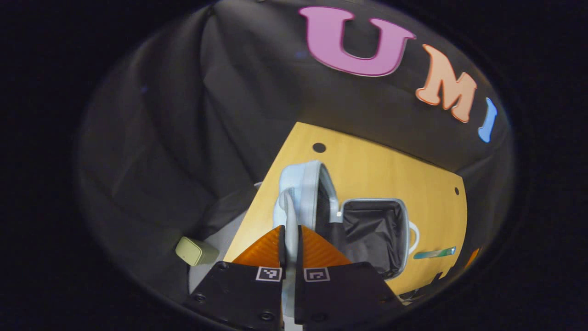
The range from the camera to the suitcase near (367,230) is 36.7 cm.
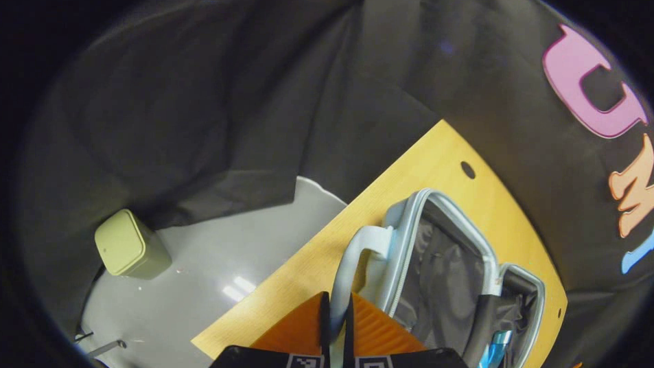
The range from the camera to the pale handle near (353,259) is 14.1 cm.
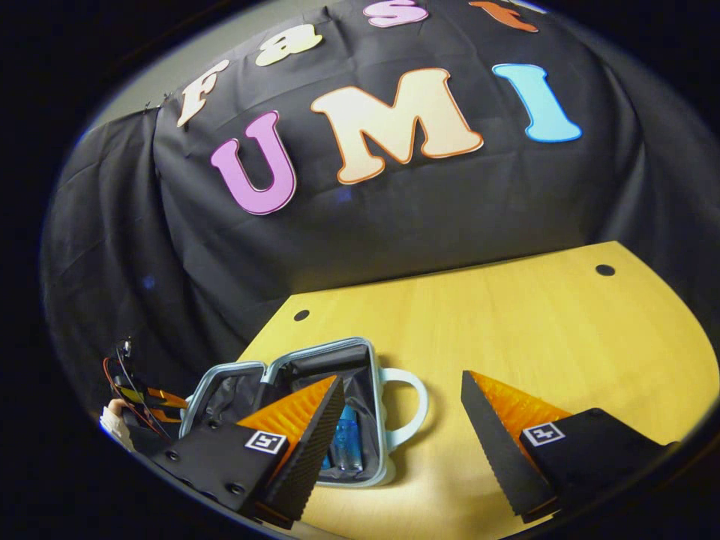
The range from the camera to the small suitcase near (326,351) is 44.0 cm.
